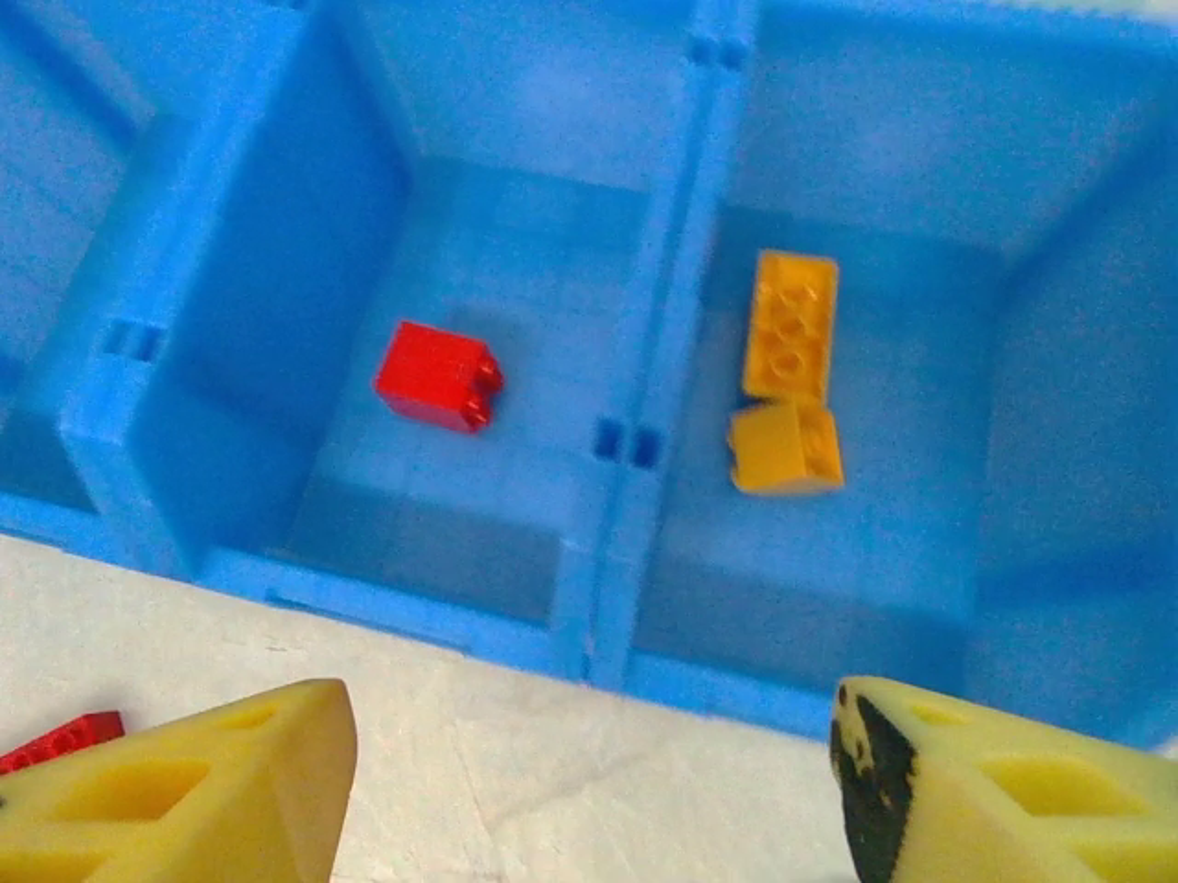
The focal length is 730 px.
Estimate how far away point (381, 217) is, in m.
0.33
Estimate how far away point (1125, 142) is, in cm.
24.5
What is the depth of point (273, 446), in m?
0.28
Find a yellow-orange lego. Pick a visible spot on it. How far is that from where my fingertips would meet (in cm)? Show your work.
Where the fingertips would meet: at (592, 716), depth ~ 9.3 cm
Yellow-orange lego: at (792, 330), depth ~ 29.7 cm
Ahead = object depth - fingertip depth = 29.7 - 9.3 = 20.4 cm
Right of the fingertips ~ 8.6 cm
Down from the fingertips ~ -8.2 cm
Total distance = sqrt(ahead**2 + right**2 + down**2) = sqrt(20.4**2 + 8.6**2 + (-8.2)**2) = 23.6 cm
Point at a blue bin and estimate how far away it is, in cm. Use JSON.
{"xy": [558, 184], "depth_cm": 34.7}
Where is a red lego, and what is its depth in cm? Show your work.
Location: (438, 378)
Edges: (385, 361), (495, 393)
Size in pixels = sqrt((495 - 385)**2 + (393 - 361)**2) = 115 px
Real size ~ 4.7 cm
Distance from the camera = focal length * real size / size in pixels = 730 * 4.7 / 115 = 29.8 cm
